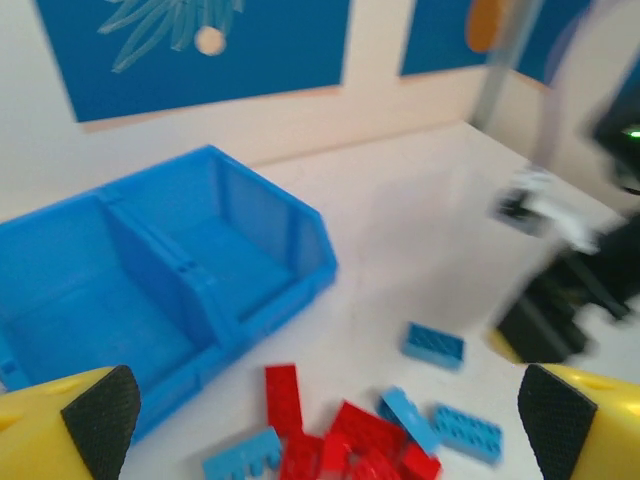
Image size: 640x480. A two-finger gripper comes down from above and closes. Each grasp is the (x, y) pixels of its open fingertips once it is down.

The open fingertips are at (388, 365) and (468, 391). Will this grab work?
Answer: No

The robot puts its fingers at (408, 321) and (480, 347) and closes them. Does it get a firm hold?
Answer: No

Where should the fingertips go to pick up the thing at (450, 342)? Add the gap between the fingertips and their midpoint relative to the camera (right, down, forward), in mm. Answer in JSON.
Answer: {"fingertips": [[394, 336], [469, 360]], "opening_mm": 86, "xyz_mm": [126, 123, 444]}

